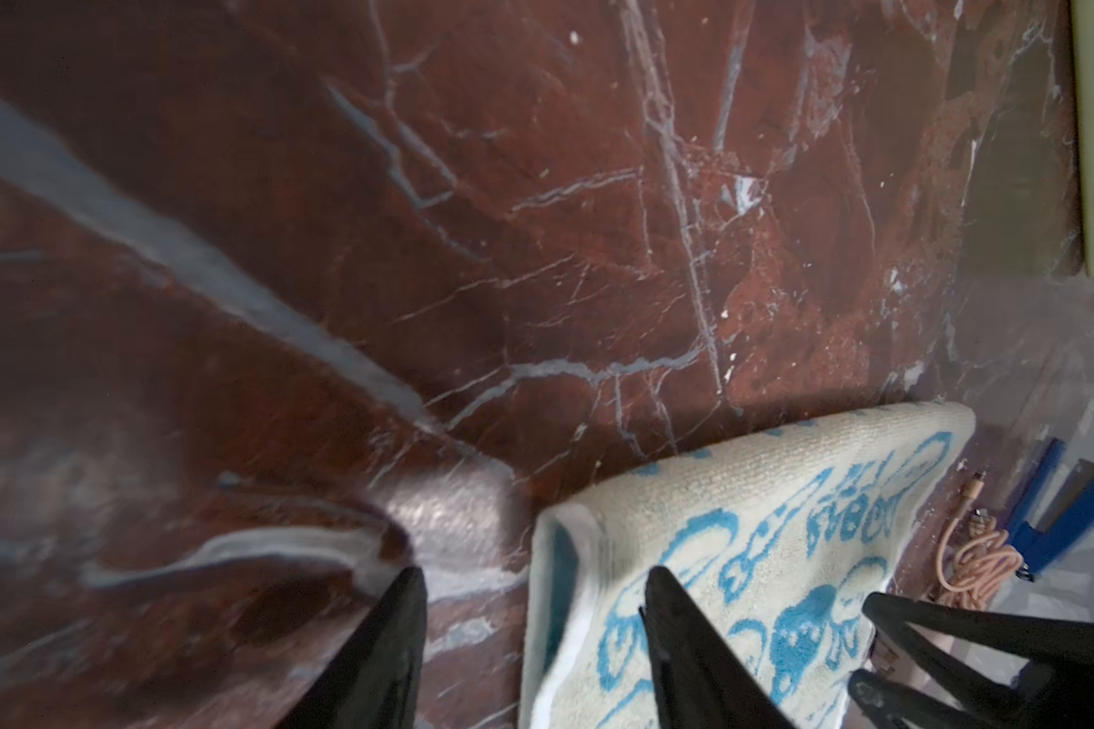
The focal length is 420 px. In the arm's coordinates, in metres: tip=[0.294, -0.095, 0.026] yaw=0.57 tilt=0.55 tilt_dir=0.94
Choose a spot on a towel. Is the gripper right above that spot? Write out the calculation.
Towel: at (774, 518)
Where the gripper would land: (497, 544)
Error right in the image ≈ 0.102 m
Error up in the image ≈ -0.022 m, after correcting for the viewing angle (in raw pixels, the point is above the landing spot)
Image right, in the arm's axes = (cos(yaw), sin(yaw)) = (cos(0.57), sin(0.57)) = (0.842, 0.540)
Image up, in the arm's axes = (-sin(yaw), cos(yaw)) = (-0.540, 0.842)
Move = error right × image right + error up × image up = 0.102 × (0.842, 0.540) + (-0.022) × (-0.540, 0.842) = (0.098, 0.037) m
Goal = tip + move = (0.294, -0.095) + (0.098, 0.037) = (0.392, -0.058) m
Length of the move = √(0.098² + 0.037²) = 0.105 m
Lined up (within 0.02 m)? 0.105 ≥ 0.02, so no
